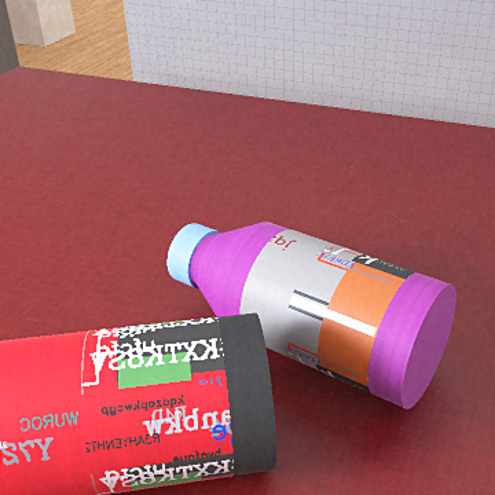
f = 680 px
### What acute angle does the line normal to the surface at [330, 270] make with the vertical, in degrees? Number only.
15

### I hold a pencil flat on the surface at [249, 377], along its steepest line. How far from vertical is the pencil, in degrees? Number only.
55

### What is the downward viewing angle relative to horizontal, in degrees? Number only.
33

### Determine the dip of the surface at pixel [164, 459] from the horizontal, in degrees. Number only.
85

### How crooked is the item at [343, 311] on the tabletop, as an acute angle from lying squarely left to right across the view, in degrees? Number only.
36

